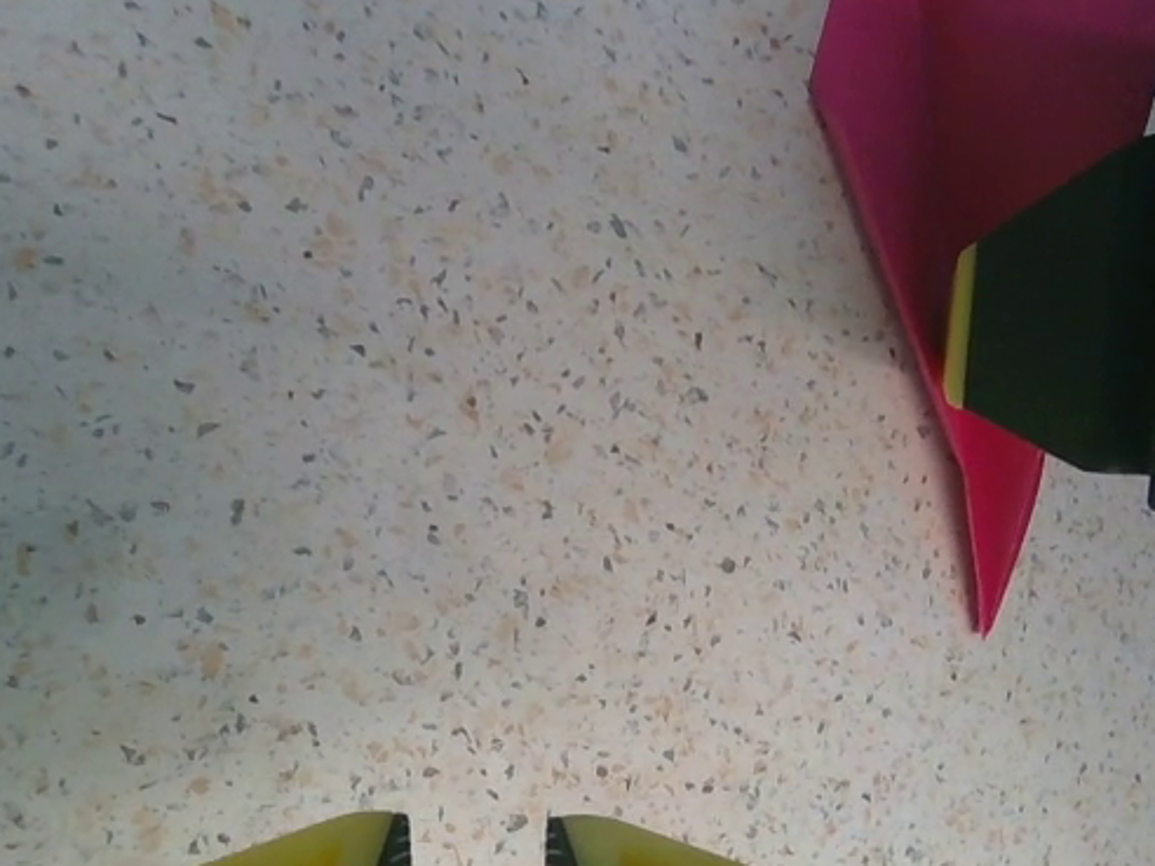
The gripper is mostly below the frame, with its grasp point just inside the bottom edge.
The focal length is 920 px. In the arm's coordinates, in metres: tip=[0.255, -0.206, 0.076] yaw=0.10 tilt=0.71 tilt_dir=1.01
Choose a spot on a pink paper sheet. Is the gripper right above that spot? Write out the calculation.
Pink paper sheet: at (975, 83)
Going straight down, the gripper lands at: (292, 749)
Gap right in the picture ≈ 0.168 m
Gap up in the picture ≈ 0.153 m
Picture right, in the arm's axes = (cos(yaw), sin(yaw)) = (cos(0.10), sin(0.10)) = (0.995, 0.100)
Picture up, in the arm's axes = (-sin(yaw), cos(yaw)) = (-0.100, 0.995)
Move = gap right × picture right + gap up × picture up = 0.168 × (0.995, 0.100) + 0.153 × (-0.100, 0.995) = (0.152, 0.169) m
Goal = tip + move = (0.255, -0.206) + (0.152, 0.169) = (0.407, -0.037) m
Length of the move = √(0.152² + 0.169²) = 0.227 m
Lined up (within 0.02 m)? 0.227 ≥ 0.02, so no
